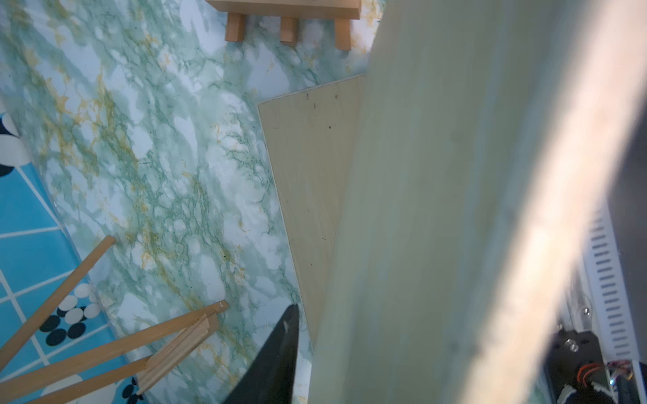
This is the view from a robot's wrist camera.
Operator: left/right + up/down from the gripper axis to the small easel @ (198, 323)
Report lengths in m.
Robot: Left by 0.208m, then down by 0.239m.
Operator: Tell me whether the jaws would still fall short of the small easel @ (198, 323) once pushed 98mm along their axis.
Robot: Yes.
